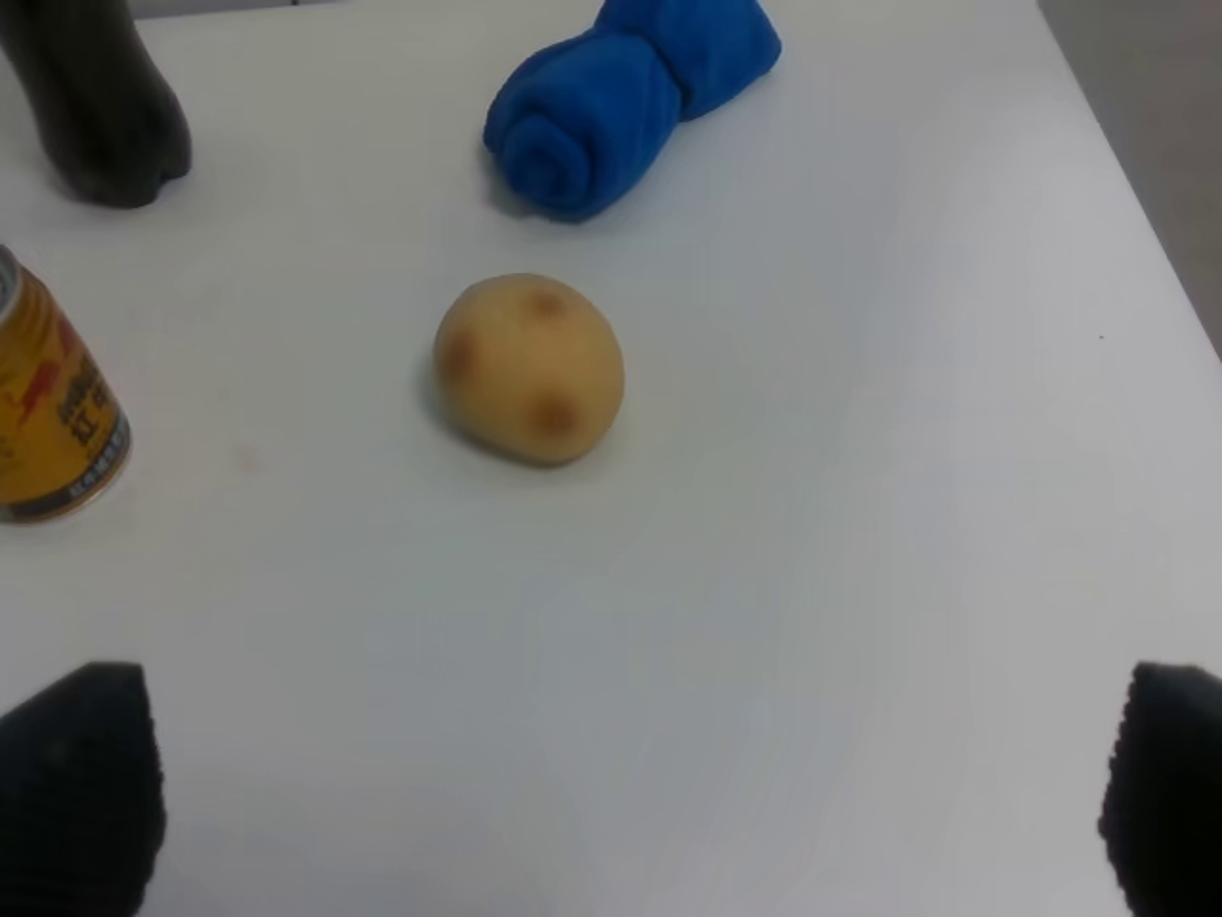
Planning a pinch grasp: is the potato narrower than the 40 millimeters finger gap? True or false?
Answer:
False
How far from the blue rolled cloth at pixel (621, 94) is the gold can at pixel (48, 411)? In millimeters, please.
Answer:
259
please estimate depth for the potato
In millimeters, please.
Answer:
407
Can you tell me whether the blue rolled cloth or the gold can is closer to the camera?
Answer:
gold can
